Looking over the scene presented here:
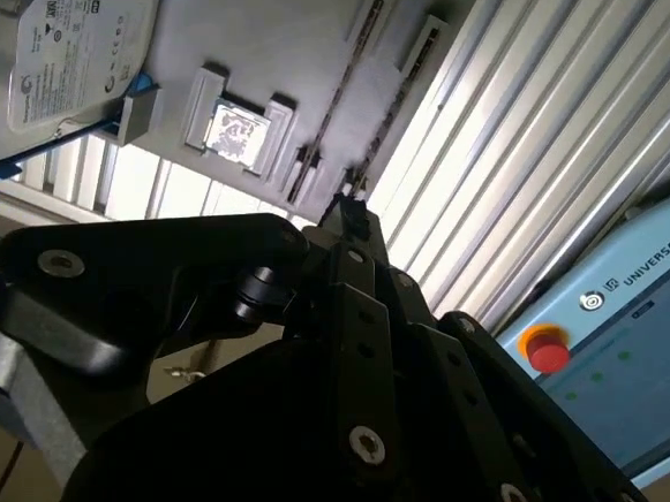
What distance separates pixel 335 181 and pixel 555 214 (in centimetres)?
16.5

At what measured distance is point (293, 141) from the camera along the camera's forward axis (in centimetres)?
31.0

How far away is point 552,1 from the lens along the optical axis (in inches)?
10.51

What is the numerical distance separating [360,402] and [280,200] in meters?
0.272

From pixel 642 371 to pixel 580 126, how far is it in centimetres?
21.1

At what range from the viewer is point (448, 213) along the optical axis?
0.340 meters

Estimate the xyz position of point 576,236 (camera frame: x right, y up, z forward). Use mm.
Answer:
(182, 11, 342)

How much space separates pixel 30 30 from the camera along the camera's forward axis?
0.181 meters

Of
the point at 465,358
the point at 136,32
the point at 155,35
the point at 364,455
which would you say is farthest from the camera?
the point at 155,35

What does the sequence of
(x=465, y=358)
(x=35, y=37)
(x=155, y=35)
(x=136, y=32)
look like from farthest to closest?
1. (x=155, y=35)
2. (x=136, y=32)
3. (x=35, y=37)
4. (x=465, y=358)

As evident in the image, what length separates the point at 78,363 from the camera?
0.067 meters

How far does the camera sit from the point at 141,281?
0.256 feet

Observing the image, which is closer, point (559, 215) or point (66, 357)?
point (66, 357)

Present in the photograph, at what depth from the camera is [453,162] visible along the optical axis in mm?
320

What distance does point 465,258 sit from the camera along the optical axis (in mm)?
358

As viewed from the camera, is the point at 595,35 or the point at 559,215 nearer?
the point at 595,35

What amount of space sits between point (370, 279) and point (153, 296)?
0.054 metres

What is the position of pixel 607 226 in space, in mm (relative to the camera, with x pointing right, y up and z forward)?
(203, 18, 337)

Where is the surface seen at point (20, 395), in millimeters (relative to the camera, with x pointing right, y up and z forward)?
(-47, -22, 68)

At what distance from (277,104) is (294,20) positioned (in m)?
0.051

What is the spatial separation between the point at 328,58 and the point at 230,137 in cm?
8.1

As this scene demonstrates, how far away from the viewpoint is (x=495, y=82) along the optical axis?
29.2 centimetres

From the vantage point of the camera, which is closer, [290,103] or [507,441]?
[507,441]
